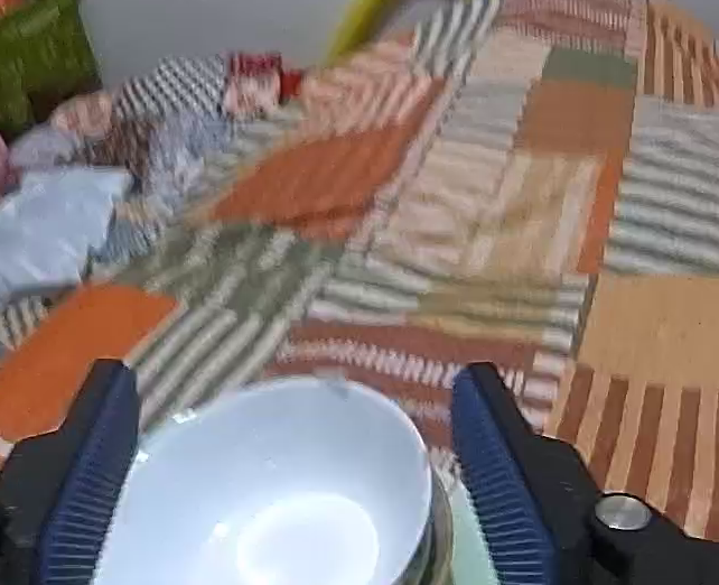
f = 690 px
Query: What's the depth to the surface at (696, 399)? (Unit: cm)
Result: approximately 38.5 cm
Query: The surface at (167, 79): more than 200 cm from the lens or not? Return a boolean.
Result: false
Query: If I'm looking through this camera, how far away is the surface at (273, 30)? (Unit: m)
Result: approximately 1.751 m
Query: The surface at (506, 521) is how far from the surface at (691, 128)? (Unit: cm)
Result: approximately 64.0 cm
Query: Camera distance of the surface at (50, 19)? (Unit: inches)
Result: approximately 64.3 in
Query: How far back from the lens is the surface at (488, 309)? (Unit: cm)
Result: approximately 47.6 cm
